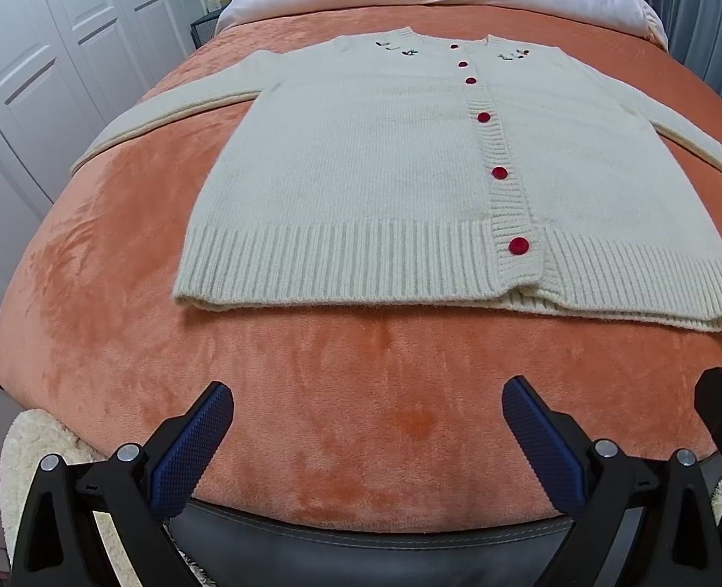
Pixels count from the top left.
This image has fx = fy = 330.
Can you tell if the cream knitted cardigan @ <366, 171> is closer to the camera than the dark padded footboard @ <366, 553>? no
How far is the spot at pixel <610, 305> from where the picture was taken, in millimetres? approximately 158 mm
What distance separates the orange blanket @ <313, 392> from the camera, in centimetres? approximately 16.3 cm
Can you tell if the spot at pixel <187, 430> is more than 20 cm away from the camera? no
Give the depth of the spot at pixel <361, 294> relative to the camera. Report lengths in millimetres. approximately 181 mm
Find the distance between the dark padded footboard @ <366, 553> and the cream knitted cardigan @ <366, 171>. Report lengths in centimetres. approximately 24.3 cm
